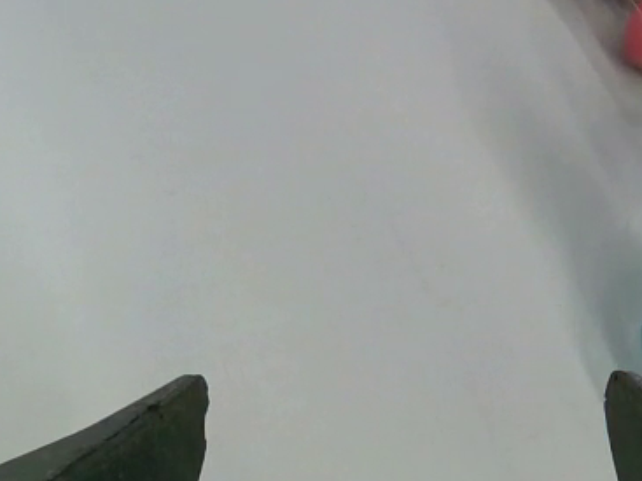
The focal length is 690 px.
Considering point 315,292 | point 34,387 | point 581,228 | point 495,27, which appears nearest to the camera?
point 34,387

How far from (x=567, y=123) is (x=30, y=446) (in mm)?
539

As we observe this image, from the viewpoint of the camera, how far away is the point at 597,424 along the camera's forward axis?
1.676 ft

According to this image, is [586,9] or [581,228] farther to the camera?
[586,9]

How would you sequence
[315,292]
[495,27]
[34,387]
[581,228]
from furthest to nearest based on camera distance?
[495,27] → [581,228] → [315,292] → [34,387]

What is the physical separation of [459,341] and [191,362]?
19.9 cm

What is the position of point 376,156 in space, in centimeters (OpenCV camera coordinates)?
(4.7, -7.1, 58.5)

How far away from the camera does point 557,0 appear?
29.76 inches

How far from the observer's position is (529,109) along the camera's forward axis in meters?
0.661

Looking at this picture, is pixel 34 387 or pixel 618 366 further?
pixel 618 366

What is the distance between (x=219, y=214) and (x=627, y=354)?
35.4 centimetres

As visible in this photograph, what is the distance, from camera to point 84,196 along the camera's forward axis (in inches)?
19.77

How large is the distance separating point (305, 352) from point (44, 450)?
0.382 m

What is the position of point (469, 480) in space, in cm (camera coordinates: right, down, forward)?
(10.3, 16.9, 46.5)

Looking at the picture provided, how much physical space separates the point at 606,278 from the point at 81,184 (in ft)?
1.413

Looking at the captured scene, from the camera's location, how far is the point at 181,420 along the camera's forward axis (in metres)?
0.135

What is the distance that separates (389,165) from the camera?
58.3 cm

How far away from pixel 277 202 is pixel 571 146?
30.5cm

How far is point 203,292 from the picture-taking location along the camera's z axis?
19.21 inches

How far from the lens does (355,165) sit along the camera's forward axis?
0.575 m

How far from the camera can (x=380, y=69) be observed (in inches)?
24.99

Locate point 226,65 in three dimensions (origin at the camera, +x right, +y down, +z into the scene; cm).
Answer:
(-7.7, -14.3, 59.1)

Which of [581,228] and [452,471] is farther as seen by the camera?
[581,228]
